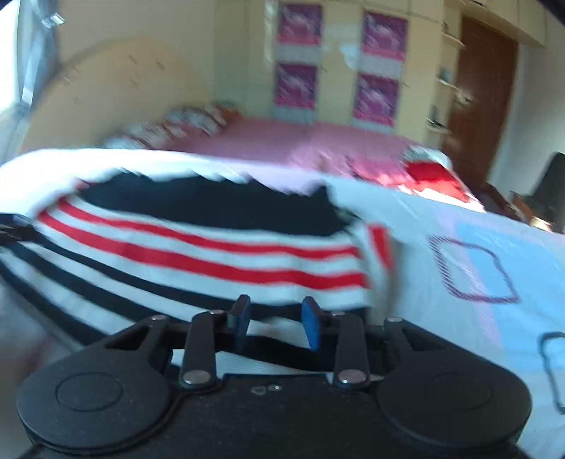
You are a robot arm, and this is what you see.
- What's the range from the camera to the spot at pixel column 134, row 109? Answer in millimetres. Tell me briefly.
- In camera coordinates, the spot at pixel column 134, row 109 has a depth of 1316 millimetres.
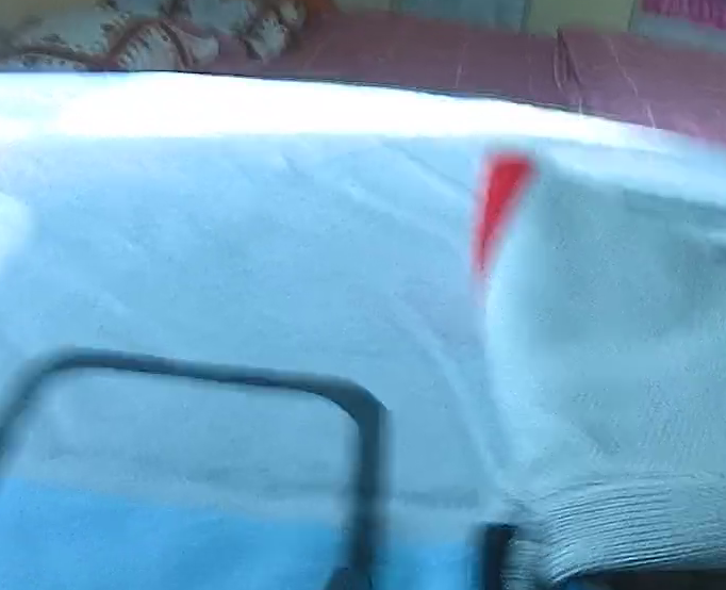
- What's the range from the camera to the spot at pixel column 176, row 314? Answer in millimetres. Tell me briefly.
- In camera coordinates, the spot at pixel column 176, row 314 has a depth of 249 millimetres.
